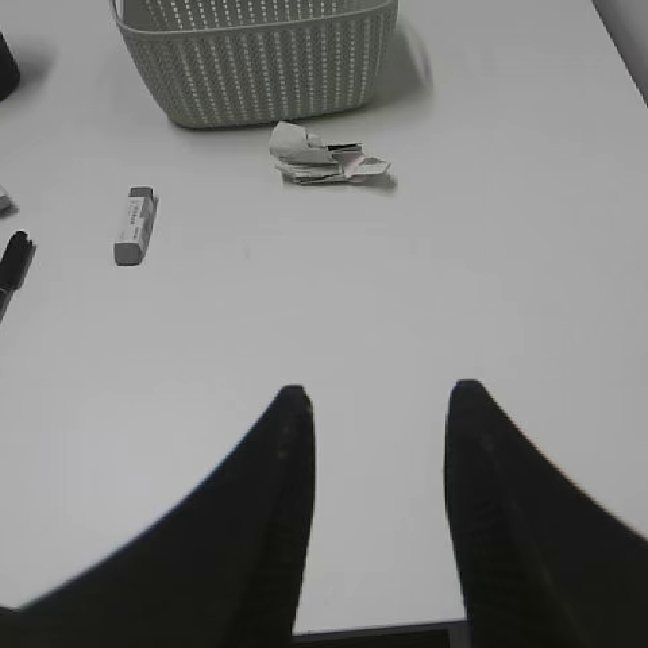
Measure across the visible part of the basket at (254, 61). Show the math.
True span: about 17.9 cm
Edge pixels: (135, 64), (381, 64)
Span in the image = 381 - 135 = 246 px
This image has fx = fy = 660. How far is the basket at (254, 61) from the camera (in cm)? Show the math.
Depth = focal length * true span / span in the image = 660 * 17.9 / 246 = 48.0 cm
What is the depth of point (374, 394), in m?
0.387
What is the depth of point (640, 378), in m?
0.396
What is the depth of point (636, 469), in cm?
36.3
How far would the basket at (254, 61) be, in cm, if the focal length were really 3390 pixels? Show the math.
Depth = focal length * true span / span in the image = 3390 * 17.9 / 246 = 246.7 cm
